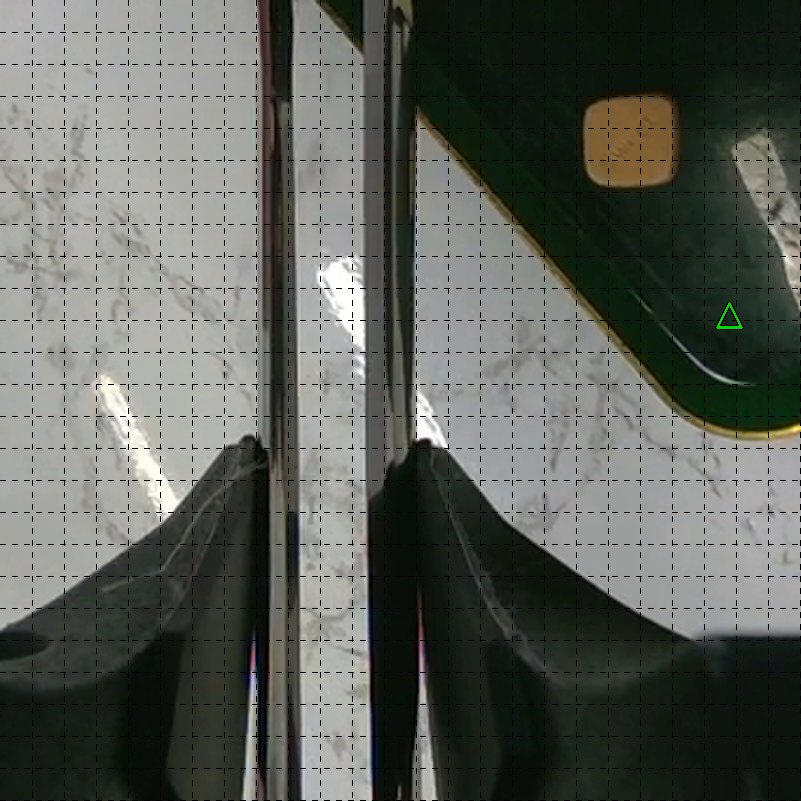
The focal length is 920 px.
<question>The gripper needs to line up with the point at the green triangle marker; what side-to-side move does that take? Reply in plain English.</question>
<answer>With respect to the gripper tips, the lateral displacement of the point at the green triangle marker is 11.7 cm right.</answer>
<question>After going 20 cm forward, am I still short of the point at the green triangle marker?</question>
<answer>nope</answer>
